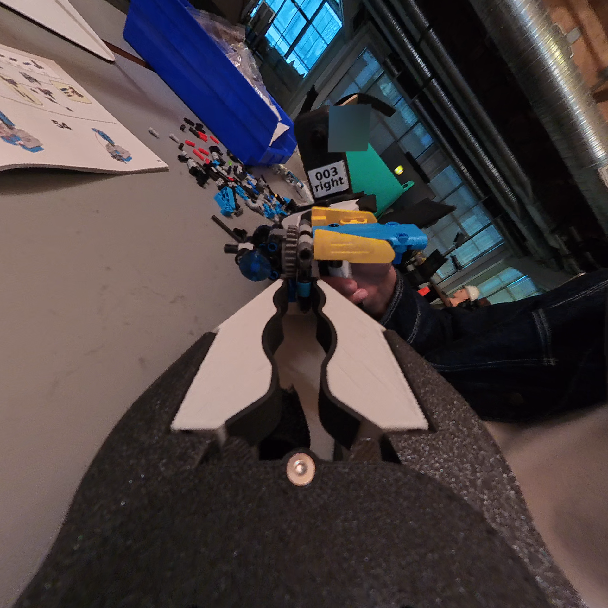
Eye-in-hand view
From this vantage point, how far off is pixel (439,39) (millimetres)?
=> Approximately 3628 mm
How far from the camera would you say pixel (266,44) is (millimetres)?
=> Approximately 4866 mm
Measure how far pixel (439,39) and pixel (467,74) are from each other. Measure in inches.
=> Approximately 24.6 in
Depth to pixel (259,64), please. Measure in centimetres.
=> Approximately 461.5 cm
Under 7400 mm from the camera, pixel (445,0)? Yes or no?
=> Yes
